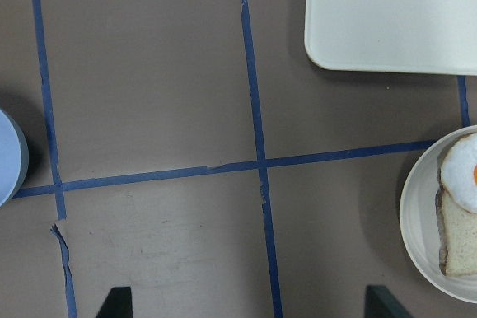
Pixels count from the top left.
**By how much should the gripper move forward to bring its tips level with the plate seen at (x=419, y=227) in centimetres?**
27.5 cm

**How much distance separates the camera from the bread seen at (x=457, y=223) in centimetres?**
42.3 cm

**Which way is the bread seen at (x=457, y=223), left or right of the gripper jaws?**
right

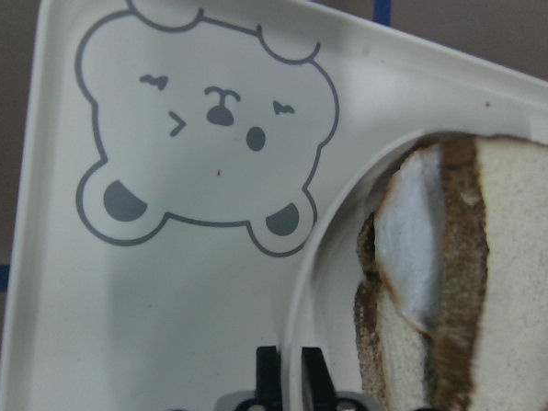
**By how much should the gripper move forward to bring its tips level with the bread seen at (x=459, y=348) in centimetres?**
1.5 cm

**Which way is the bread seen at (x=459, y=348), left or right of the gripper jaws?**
right

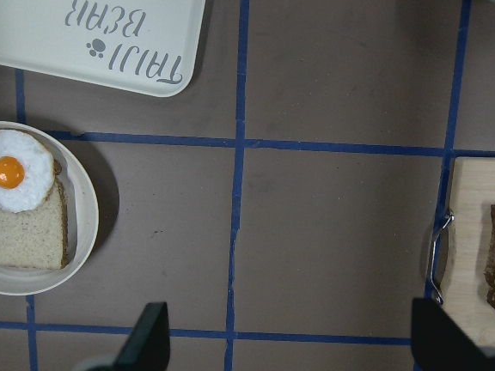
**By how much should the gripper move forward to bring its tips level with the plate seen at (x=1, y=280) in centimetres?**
28.9 cm

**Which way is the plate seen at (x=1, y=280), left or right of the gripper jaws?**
left

